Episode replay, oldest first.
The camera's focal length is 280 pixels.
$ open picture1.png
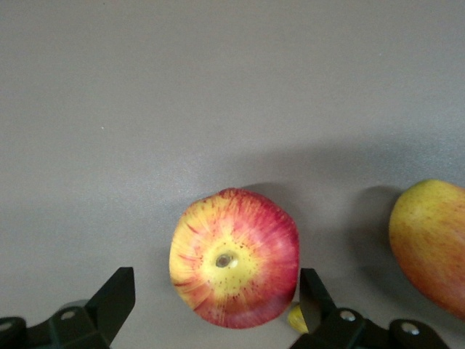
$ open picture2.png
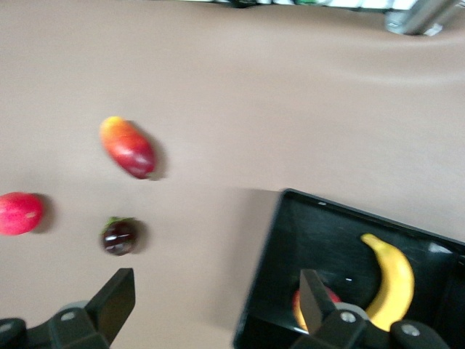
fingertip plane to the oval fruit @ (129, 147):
29.7 cm.
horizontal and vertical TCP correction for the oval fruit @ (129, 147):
16.0 cm to the left, 8.5 cm up.
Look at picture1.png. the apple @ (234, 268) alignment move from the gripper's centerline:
1.0 cm to the right, 2.3 cm up.
